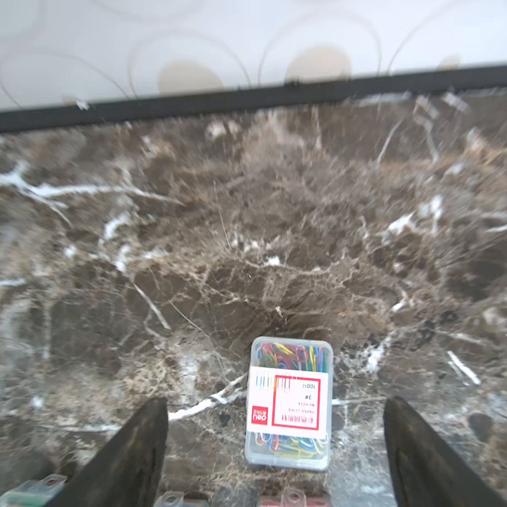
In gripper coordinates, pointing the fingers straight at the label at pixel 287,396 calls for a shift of 0.8 cm right and 6.2 cm down.
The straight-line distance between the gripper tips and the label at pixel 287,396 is 8.3 cm.
